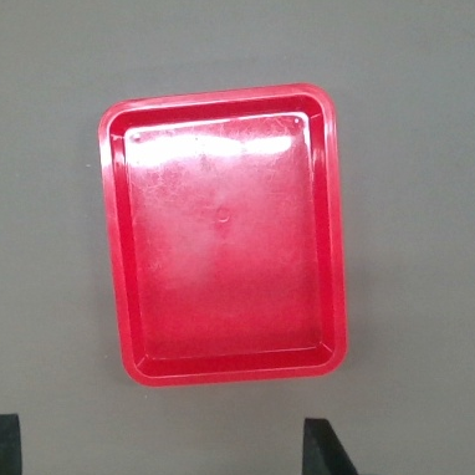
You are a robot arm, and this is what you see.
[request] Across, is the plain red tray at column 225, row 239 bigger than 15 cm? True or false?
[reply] true
